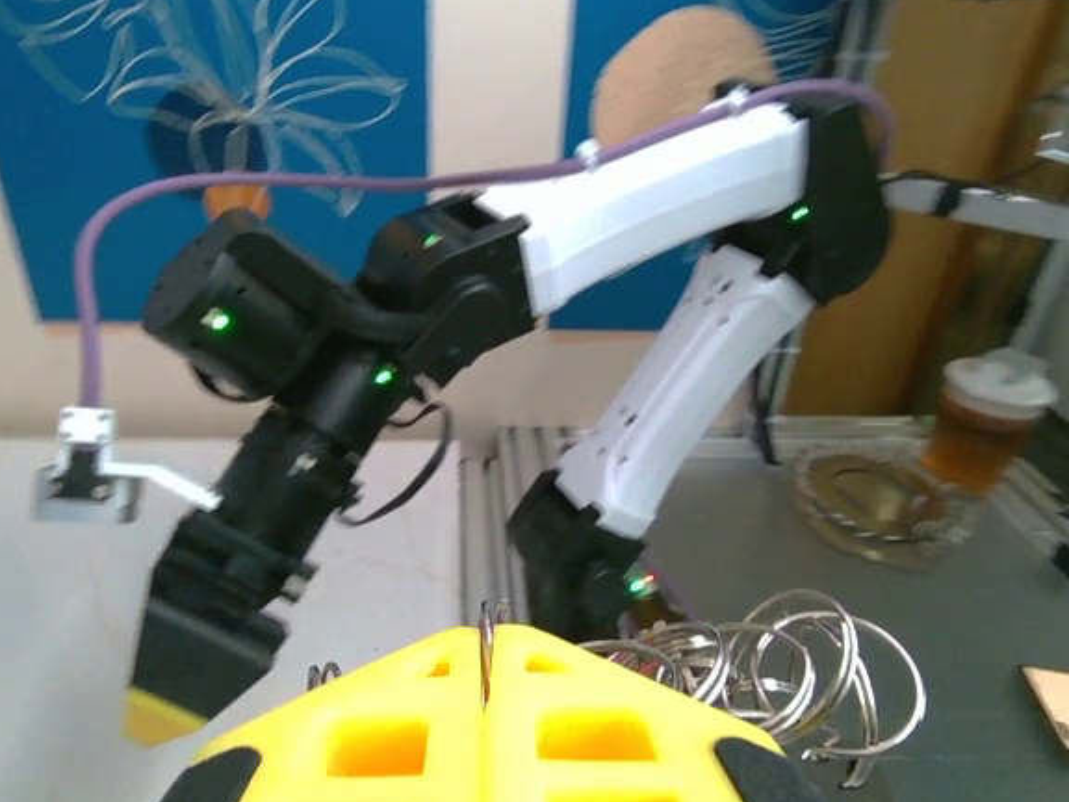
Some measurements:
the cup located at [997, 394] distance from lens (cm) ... 69.2
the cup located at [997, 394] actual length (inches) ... 5.8
